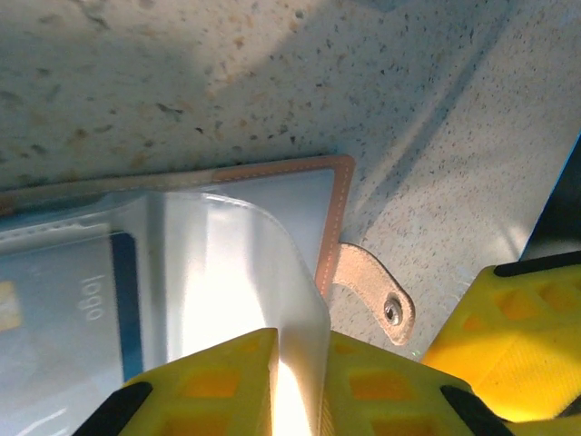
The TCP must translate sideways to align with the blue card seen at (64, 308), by 4.8 centimetres to the left.
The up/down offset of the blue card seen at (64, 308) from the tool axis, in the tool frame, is 2.3 centimetres up.
